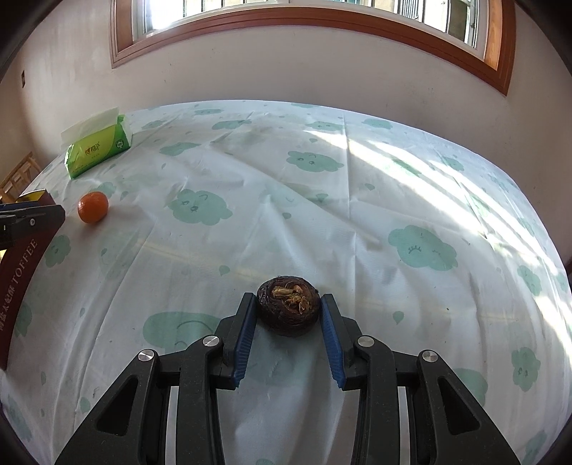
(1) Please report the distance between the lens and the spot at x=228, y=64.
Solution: Roughly 0.523 m
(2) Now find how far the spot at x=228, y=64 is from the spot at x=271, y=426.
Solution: Roughly 0.822 m
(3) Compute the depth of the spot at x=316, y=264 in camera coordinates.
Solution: Roughly 0.147 m
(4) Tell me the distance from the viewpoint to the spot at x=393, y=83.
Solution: Roughly 0.467 m
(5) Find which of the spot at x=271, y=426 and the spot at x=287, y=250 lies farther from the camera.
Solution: The spot at x=287, y=250
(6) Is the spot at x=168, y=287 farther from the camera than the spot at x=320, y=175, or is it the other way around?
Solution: The spot at x=320, y=175
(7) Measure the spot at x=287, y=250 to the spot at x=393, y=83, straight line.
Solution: Roughly 0.649 m
